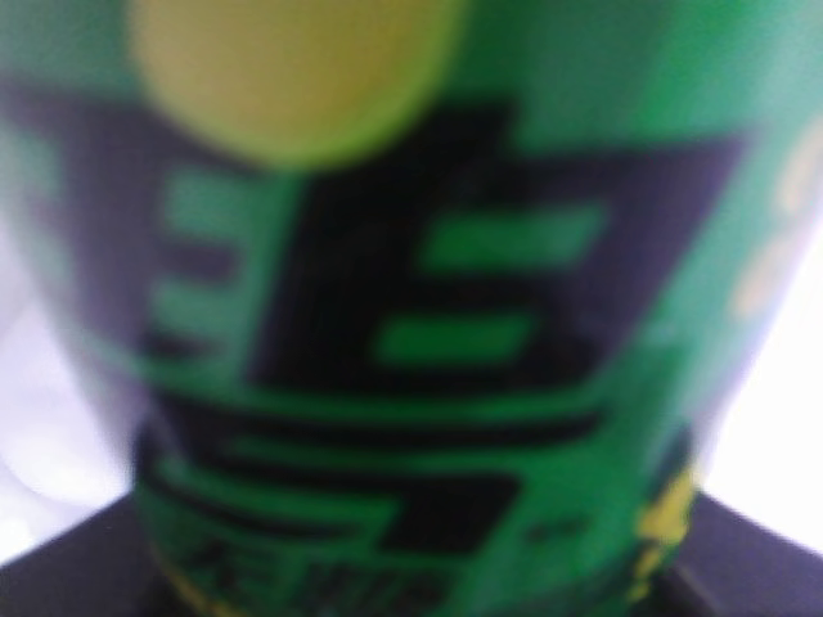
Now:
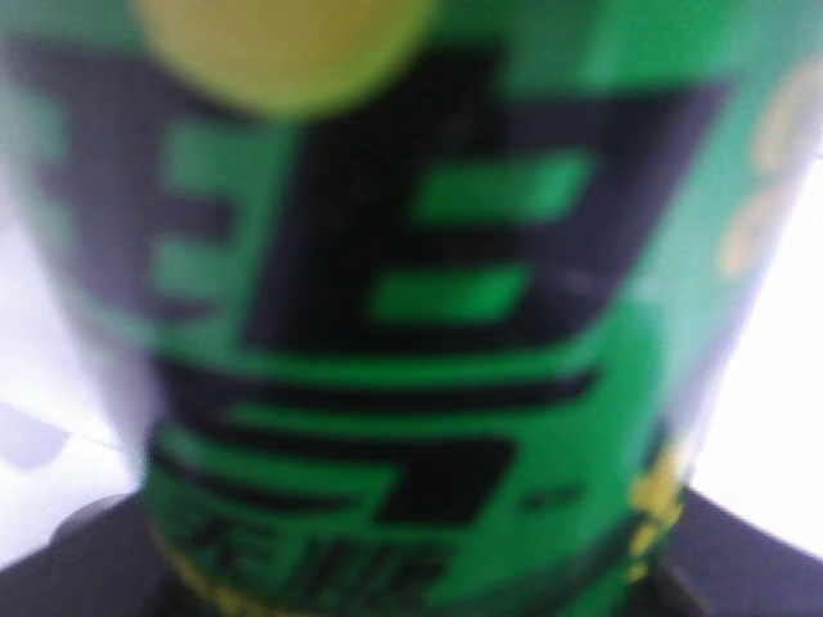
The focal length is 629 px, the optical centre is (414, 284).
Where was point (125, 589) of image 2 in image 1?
on the gripper
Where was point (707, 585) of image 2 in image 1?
on the gripper
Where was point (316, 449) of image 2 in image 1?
moved
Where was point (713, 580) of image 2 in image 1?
on the gripper
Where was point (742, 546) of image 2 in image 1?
on the gripper
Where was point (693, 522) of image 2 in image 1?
on the gripper
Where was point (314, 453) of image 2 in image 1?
moved
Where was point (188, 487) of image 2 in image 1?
on the gripper
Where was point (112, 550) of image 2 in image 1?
on the gripper
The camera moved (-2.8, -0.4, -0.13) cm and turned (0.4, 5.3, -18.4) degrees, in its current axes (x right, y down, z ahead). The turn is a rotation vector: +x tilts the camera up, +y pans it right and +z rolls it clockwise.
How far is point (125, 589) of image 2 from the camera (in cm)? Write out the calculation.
In image 1: it moves with the camera, so can't triangulate
Estimated depth ≈ 5.8 cm
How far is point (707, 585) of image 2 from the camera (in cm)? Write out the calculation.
In image 1: it moves with the camera, so can't triangulate
Estimated depth ≈ 5.8 cm
